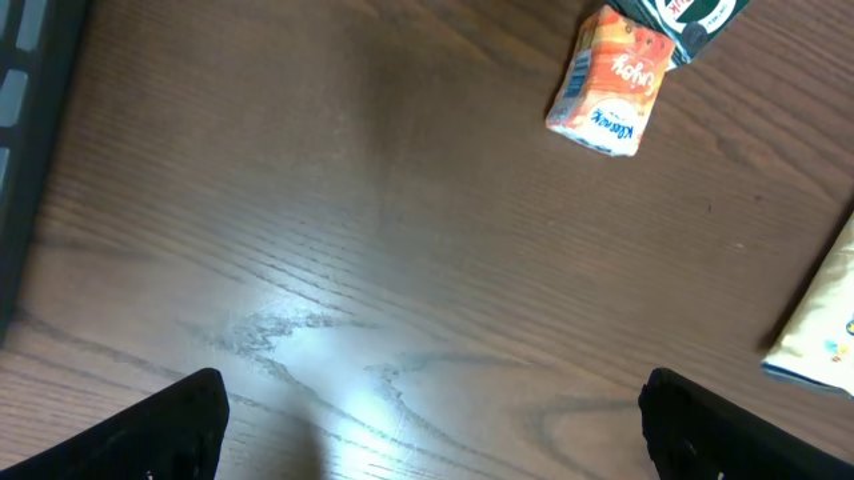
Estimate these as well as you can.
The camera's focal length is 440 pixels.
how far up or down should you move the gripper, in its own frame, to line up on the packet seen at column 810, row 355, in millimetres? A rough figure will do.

down by 149 millimeters

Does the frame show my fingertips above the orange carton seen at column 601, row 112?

no

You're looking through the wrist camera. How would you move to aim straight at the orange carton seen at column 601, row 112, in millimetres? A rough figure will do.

right by 100 millimeters, then up by 29 millimeters

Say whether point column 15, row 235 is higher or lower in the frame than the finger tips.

higher

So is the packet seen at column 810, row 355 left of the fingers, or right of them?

right

